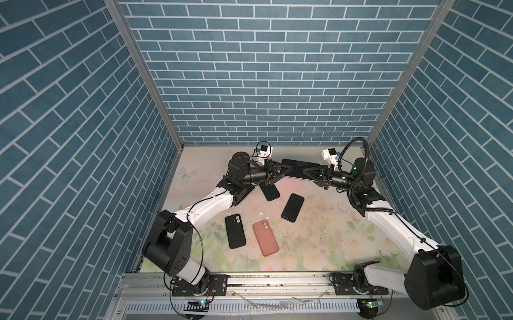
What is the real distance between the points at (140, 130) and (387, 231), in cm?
102.1
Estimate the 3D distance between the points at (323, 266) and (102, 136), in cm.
95.2
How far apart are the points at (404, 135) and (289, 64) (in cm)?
64.5
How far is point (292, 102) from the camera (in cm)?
103.5
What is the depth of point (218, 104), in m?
1.043
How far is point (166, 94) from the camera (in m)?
0.997
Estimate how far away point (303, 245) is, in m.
0.857
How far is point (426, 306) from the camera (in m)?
0.413
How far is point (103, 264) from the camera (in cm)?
68.2
